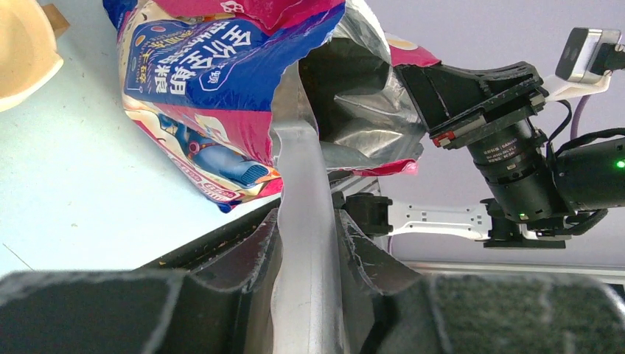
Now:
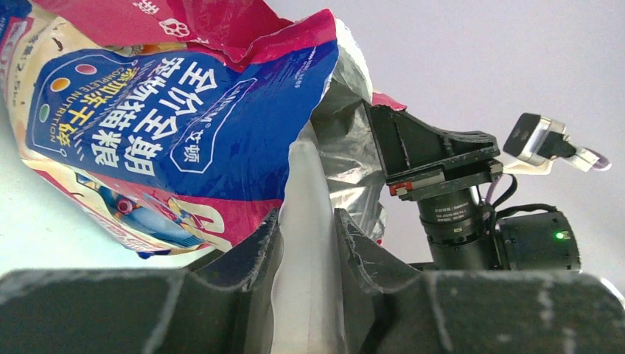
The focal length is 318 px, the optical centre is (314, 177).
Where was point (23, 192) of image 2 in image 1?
[147, 142]
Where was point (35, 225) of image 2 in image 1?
[158, 166]
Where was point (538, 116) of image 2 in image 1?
moved
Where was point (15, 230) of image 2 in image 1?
[147, 169]
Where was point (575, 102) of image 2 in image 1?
out of view
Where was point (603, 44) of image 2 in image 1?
out of view
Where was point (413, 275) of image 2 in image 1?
on the gripper
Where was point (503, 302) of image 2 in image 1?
on the gripper
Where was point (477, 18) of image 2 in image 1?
out of view
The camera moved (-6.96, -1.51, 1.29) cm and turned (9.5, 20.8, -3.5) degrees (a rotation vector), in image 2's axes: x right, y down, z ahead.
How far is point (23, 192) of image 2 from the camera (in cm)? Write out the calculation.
In image 1: (147, 142)
Lens distortion: small
With the camera's turn undone = (147, 142) rotated by (-9.5, -20.8, 3.5) degrees = (-41, 175)
Parallax in x = -41 − 23 = -64 px
Pixels from centre = -41 − 314 = -355 px
Depth = (focal length × move right − pixels from centre × move ahead) / parallax = (318 × (-6.96) − (-355) × 1.29) / (-64) = (-2213.28 − (-457.95)) / (-64) = -1755.33 / (-64) = 27.4 cm
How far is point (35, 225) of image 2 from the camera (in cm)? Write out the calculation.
In image 1: (158, 166)
Lens distortion: small
With the camera's turn undone = (158, 166) rotated by (-9.5, -20.8, 3.5) degrees = (-29, 208)
Parallax in x = -29 − 35 = -64 px
Pixels from centre = -29 − 314 = -343 px
Depth = (focal length × move right − pixels from centre × move ahead) / parallax = (318 × (-6.96) − (-343) × 1.29) / (-64) = (-2213.28 − (-442.47)) / (-64) = -1770.81 / (-64) = 27.7 cm
